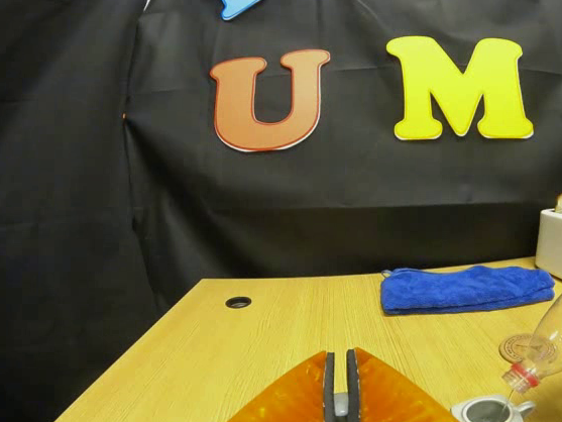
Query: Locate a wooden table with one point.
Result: column 204, row 361
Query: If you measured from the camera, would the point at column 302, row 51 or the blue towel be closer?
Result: the blue towel
